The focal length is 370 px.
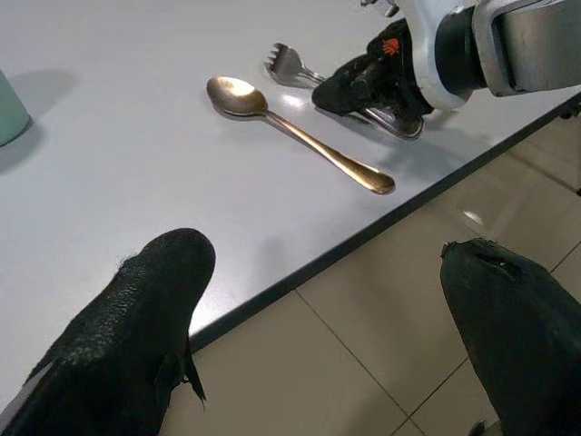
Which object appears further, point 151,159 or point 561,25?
point 151,159

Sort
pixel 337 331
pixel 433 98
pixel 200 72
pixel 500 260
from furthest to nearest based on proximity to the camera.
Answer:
1. pixel 337 331
2. pixel 200 72
3. pixel 433 98
4. pixel 500 260

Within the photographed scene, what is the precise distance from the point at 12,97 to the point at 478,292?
0.32 metres

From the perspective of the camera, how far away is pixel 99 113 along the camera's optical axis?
0.28m

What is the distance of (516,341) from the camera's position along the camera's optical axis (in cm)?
6.9

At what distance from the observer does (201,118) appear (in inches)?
10.98

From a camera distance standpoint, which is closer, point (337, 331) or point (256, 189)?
point (256, 189)

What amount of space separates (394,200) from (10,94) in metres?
0.28

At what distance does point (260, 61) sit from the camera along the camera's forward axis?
33.4 centimetres

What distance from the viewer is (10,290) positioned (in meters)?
0.19

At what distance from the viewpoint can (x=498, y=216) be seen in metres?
1.04

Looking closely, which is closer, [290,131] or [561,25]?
[561,25]

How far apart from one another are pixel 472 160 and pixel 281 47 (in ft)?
0.61

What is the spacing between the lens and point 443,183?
0.858ft

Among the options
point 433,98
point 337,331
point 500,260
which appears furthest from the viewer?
point 337,331

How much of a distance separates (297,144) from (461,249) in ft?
0.61

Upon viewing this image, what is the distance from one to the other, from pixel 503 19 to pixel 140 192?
0.716 feet

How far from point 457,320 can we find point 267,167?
0.17 meters

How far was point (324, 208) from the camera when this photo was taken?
22.6cm

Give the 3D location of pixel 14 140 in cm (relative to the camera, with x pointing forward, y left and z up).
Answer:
(26.6, 20.4, 5.8)

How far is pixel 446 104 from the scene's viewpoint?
223 millimetres

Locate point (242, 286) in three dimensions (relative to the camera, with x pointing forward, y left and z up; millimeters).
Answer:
(191, 27, -35)

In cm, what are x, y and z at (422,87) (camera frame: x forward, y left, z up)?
(21.8, -7.6, 7.8)
